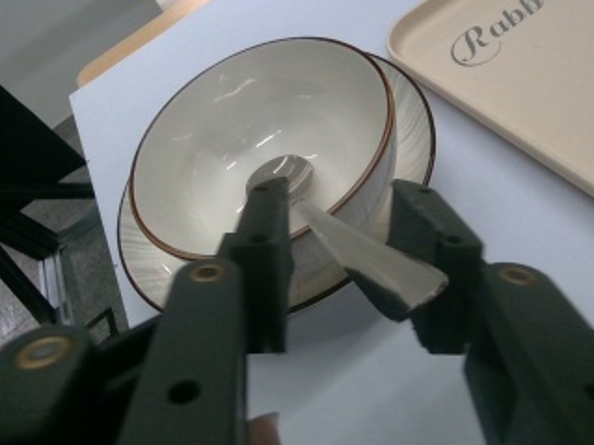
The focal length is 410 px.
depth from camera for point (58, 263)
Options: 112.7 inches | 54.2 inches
54.2 inches
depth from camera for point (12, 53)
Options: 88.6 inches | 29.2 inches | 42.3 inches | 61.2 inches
61.2 inches
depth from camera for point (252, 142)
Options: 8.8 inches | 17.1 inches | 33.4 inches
8.8 inches
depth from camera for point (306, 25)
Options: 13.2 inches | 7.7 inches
13.2 inches
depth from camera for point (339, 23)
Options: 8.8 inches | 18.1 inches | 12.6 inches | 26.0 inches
12.6 inches
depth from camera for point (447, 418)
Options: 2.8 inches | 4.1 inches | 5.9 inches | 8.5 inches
5.9 inches
